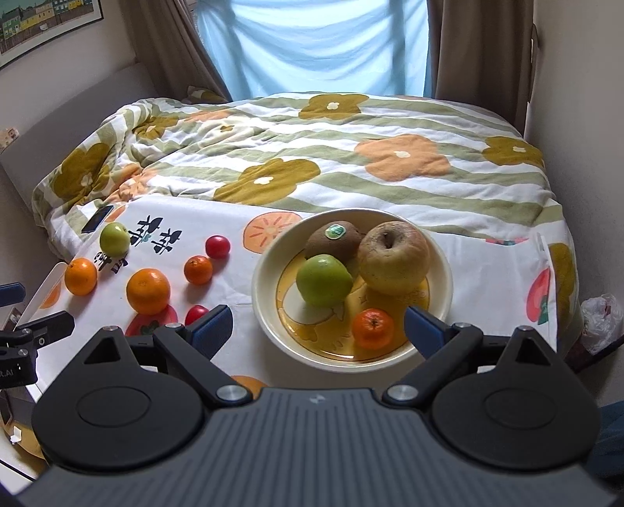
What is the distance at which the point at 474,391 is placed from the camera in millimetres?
52

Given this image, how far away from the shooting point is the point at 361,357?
24.6 cm

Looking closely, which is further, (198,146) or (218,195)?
(198,146)

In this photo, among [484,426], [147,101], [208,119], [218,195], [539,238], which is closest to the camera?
[484,426]

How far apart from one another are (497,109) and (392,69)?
57.9cm

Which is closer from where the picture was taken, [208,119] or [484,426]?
[484,426]

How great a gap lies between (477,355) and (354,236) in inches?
9.39

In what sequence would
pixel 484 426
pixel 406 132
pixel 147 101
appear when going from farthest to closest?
pixel 147 101 > pixel 406 132 > pixel 484 426

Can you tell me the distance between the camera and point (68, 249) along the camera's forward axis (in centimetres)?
73.3

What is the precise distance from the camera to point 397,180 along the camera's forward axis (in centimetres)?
73.8

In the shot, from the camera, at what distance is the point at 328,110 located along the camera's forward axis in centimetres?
109.9

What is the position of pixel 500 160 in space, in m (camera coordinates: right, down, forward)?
(0.566, -0.240, 0.734)

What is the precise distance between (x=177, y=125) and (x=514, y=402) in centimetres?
143.7

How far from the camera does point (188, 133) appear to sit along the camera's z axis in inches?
44.17

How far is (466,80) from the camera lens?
1080 mm

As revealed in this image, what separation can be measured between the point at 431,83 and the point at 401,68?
7.36 inches

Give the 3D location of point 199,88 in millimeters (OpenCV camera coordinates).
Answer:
(-737, -966, 1575)

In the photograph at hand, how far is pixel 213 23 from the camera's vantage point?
1.29 meters

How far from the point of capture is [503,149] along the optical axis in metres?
0.78

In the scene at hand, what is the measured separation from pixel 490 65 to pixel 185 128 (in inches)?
56.17

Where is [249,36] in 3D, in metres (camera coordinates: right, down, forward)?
(-0.372, -1.156, 1.329)

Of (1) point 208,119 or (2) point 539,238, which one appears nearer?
(2) point 539,238

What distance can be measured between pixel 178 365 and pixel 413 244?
0.742 feet
